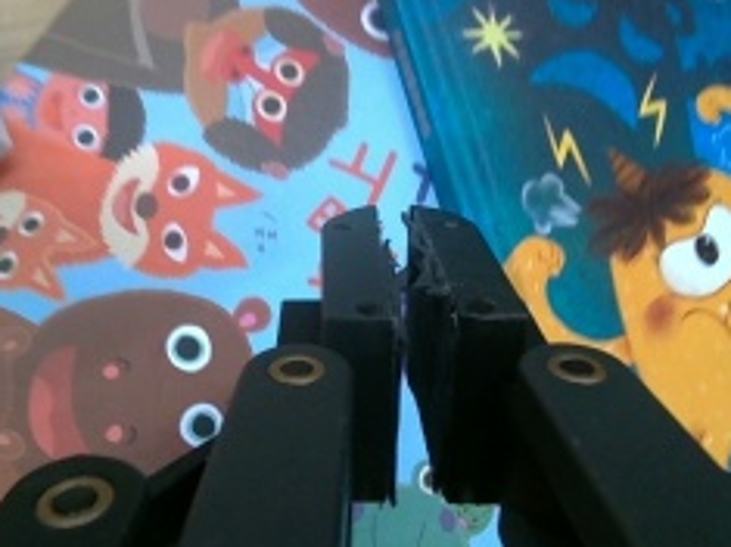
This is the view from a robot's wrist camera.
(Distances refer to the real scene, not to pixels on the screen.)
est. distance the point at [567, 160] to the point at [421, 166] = 4.0 cm
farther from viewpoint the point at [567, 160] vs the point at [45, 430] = the point at [567, 160]
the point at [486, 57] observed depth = 17.6 cm
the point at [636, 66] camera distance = 19.6 cm
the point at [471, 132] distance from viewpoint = 16.8 cm
